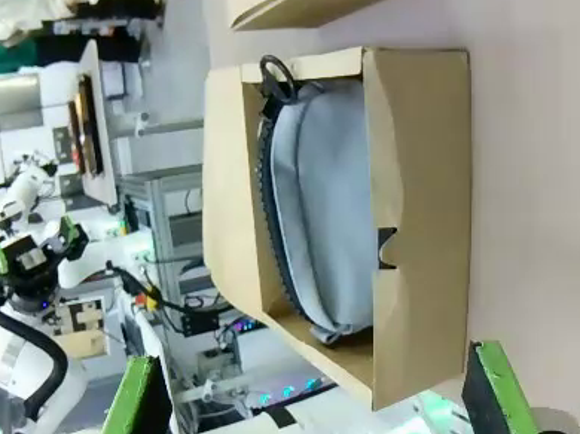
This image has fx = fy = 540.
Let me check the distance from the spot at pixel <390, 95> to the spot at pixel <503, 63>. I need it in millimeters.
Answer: 87 mm
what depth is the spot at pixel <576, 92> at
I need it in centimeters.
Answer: 30.1 cm
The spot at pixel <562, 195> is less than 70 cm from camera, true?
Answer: yes
